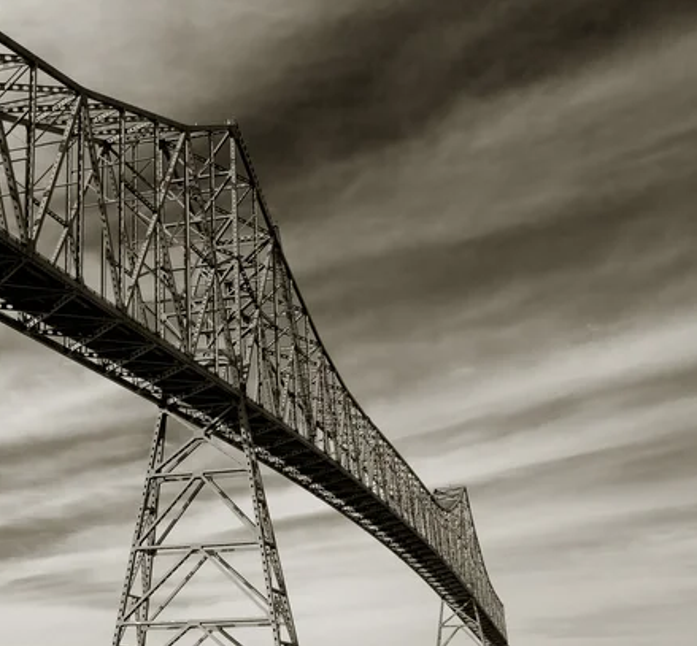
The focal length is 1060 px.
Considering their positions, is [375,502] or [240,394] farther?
[375,502]

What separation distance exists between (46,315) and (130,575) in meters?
15.1

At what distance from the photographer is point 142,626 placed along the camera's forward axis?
4603 centimetres

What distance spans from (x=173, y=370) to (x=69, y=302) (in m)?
8.33

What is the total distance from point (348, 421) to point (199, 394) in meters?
24.2

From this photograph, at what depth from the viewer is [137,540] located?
161 ft

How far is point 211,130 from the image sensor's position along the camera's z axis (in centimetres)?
5253

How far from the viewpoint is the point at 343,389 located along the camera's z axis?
72.9m

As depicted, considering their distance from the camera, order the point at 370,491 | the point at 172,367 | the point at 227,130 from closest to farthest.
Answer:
1. the point at 172,367
2. the point at 227,130
3. the point at 370,491

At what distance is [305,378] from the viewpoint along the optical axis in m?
62.2

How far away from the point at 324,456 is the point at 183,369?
16.3 m

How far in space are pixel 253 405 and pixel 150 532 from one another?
7.64 meters

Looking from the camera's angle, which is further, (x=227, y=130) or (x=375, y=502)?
(x=375, y=502)

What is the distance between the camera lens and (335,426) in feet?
221

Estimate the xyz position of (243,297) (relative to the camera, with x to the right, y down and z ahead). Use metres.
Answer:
(-5.44, -1.31, 54.98)

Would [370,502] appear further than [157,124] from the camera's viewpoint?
Yes

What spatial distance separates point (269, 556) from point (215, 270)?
1364cm

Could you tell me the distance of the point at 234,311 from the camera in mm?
52228

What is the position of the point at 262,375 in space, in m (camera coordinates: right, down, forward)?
(-4.39, 2.69, 54.15)

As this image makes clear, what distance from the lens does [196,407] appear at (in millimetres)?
50740

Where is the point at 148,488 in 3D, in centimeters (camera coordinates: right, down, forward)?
(-945, 780, 4968)

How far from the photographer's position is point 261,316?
180 ft

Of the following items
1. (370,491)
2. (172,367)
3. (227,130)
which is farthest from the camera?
(370,491)
